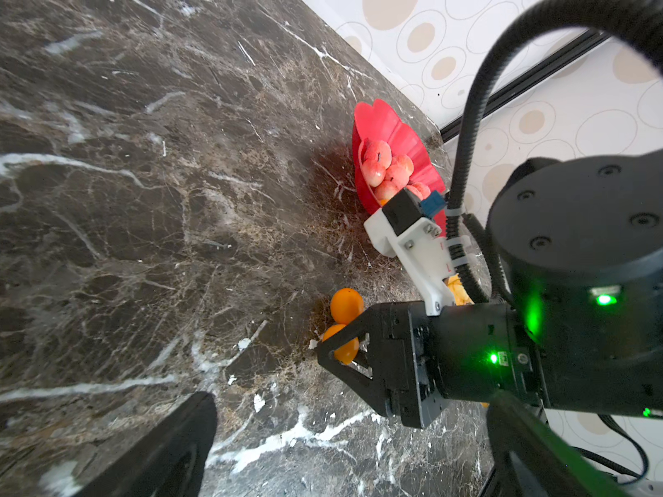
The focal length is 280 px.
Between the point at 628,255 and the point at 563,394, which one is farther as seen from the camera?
the point at 563,394

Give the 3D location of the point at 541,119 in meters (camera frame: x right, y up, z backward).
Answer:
(0.550, 0.314, -0.689)

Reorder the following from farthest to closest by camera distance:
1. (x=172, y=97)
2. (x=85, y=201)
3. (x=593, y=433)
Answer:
1. (x=593, y=433)
2. (x=172, y=97)
3. (x=85, y=201)

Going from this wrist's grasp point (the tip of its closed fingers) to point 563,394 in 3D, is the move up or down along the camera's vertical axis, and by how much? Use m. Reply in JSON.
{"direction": "down", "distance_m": 0.018}

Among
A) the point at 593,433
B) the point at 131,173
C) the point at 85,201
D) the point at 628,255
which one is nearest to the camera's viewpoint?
the point at 628,255

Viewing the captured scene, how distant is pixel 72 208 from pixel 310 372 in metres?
0.188

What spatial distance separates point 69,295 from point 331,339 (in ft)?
0.525

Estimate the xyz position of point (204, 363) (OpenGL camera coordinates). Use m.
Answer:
(-0.080, -0.069, -0.185)

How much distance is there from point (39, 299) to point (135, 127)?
4.67 inches

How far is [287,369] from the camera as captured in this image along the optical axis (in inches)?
8.77

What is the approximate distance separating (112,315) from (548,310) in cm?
21.1

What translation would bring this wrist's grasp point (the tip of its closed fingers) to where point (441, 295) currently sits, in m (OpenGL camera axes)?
(0.069, 0.020, -0.093)

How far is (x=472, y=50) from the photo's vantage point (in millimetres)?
618

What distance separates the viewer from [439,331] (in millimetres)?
173

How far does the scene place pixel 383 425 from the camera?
273 mm

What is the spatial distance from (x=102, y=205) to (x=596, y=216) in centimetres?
24.3

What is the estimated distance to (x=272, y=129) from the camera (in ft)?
0.990

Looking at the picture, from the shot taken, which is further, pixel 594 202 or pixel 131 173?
pixel 131 173

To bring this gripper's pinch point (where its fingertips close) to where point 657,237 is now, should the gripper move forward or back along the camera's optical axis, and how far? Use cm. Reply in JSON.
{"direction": "back", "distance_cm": 2.1}

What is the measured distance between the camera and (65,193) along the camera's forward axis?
0.166 metres

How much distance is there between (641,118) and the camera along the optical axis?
56.1cm

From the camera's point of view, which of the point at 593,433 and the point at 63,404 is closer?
the point at 63,404

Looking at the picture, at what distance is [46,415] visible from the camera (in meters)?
0.135

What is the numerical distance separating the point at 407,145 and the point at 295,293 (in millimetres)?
339

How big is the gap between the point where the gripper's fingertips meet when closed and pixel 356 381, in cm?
11.0

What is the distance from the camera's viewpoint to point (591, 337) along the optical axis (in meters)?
0.094

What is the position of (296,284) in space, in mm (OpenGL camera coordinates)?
(-30, -31, -256)
